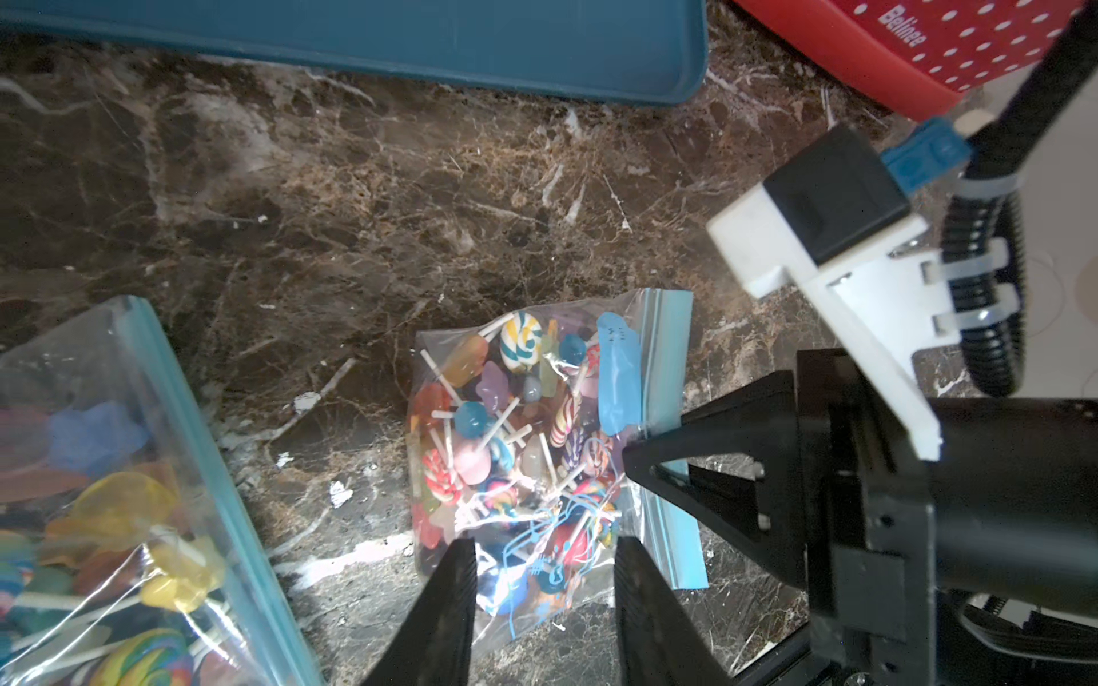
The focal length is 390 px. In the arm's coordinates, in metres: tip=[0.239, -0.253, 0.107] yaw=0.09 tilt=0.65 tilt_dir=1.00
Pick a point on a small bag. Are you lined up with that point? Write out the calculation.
Small bag: at (535, 429)
Going straight down, the gripper lands at: (471, 479)
Error right in the image ≈ 0.031 m
Error up in the image ≈ 0.016 m
Image right, in the arm's axes = (cos(yaw), sin(yaw)) = (cos(0.09), sin(0.09)) = (0.996, 0.090)
Image up, in the arm's axes = (-sin(yaw), cos(yaw)) = (-0.090, 0.996)
Move = error right × image right + error up × image up = 0.031 × (0.996, 0.090) + 0.016 × (-0.090, 0.996) = (0.029, 0.019) m
Goal = tip + move = (0.239, -0.253) + (0.029, 0.019) = (0.268, -0.234) m
Length of the move = √(0.029² + 0.019²) = 0.035 m
Lined up (within 0.02 m)? 0.035 ≥ 0.02, so no
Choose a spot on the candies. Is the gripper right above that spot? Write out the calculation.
Candies: at (522, 351)
Going straight down, the gripper lands at: (471, 479)
Error right in the image ≈ 0.023 m
Error up in the image ≈ 0.049 m
Image right, in the arm's axes = (cos(yaw), sin(yaw)) = (cos(0.09), sin(0.09)) = (0.996, 0.090)
Image up, in the arm's axes = (-sin(yaw), cos(yaw)) = (-0.090, 0.996)
Move = error right × image right + error up × image up = 0.023 × (0.996, 0.090) + 0.049 × (-0.090, 0.996) = (0.018, 0.051) m
Goal = tip + move = (0.239, -0.253) + (0.018, 0.051) = (0.257, -0.202) m
Length of the move = √(0.018² + 0.051²) = 0.054 m
Lined up (within 0.02 m)? 0.054 ≥ 0.02, so no
